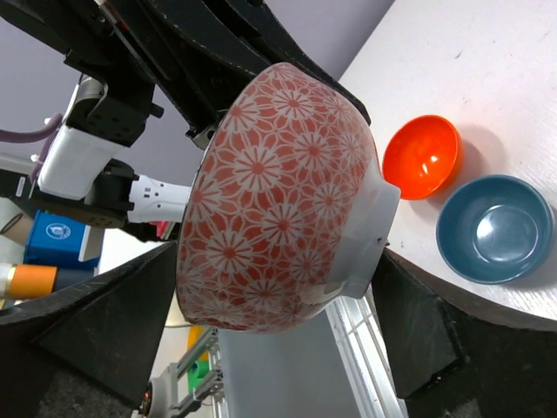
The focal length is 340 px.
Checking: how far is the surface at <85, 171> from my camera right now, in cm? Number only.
39
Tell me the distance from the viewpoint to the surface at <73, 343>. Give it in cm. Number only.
8
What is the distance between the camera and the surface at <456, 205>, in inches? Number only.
16
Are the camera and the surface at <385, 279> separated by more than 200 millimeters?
no
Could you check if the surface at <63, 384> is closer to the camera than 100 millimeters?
yes
